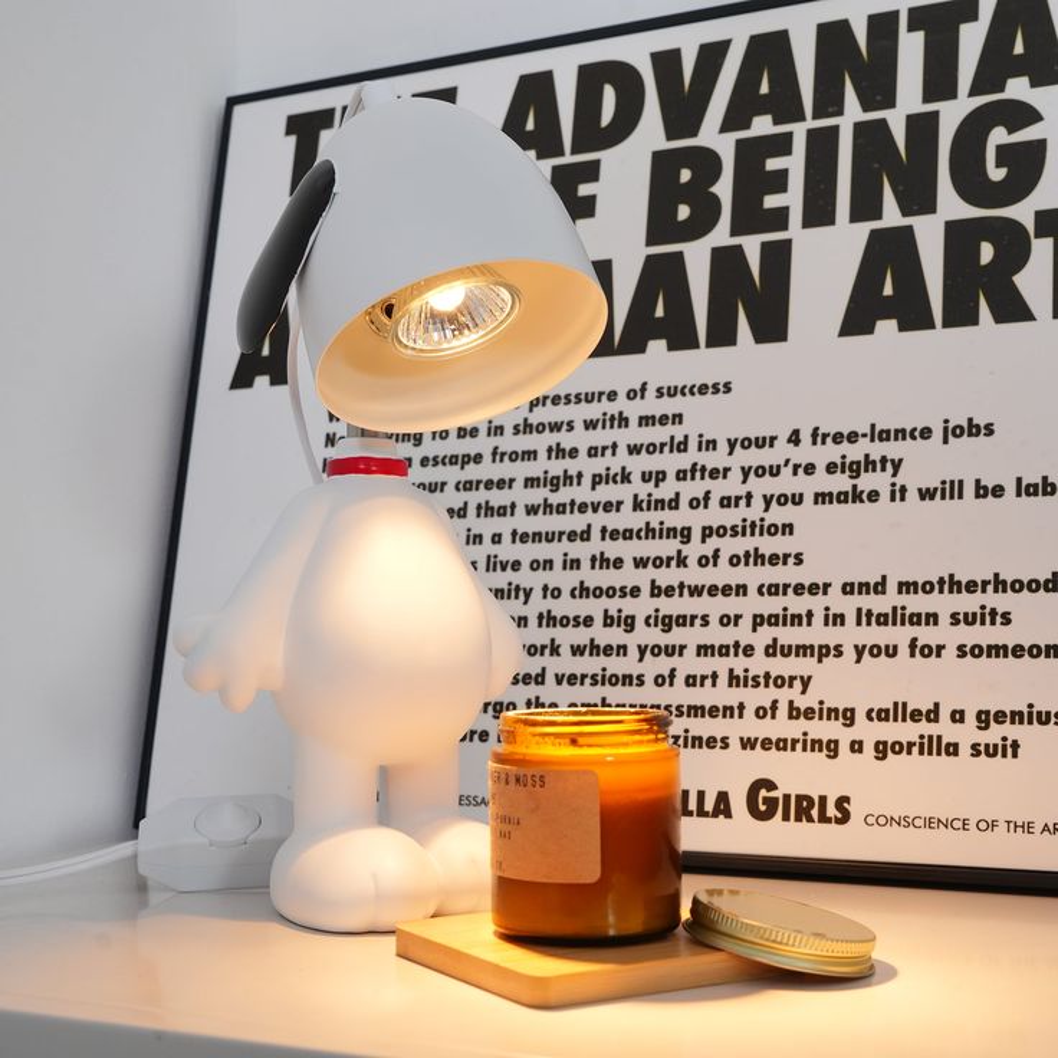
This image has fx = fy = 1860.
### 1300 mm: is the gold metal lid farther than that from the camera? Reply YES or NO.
NO

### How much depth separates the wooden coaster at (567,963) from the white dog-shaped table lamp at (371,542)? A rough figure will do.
The white dog-shaped table lamp at (371,542) sits 128 mm further back.

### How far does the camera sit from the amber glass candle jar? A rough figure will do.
I'd say 690 mm.

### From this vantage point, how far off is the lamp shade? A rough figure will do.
Its depth is about 741 mm.

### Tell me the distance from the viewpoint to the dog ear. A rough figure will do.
Approximately 796 mm.

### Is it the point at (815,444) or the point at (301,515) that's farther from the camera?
The point at (815,444) is further.

